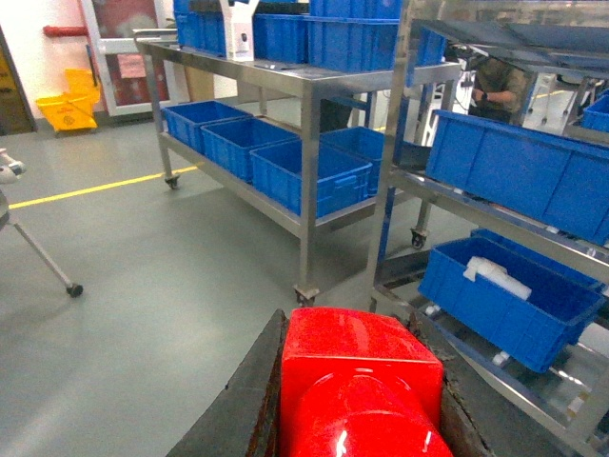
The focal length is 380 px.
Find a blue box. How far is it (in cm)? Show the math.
Position in the image: (550, 178)
Opposite edges: (514, 209), (532, 130)
Apparent size = √((532 − 514)² + (209 − 130)²) = 81 px
True size ≈ 17.6 cm
Distance from the camera = focal length × true size ÷ apparent size = 380 × 17.6 ÷ 81 = 82.6 cm
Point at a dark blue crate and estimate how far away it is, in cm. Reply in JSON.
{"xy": [534, 328], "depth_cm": 99.1}
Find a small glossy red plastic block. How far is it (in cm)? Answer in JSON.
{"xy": [330, 342], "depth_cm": 8.2}
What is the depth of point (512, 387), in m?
0.977
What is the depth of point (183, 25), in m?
1.989
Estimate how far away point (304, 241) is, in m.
1.403
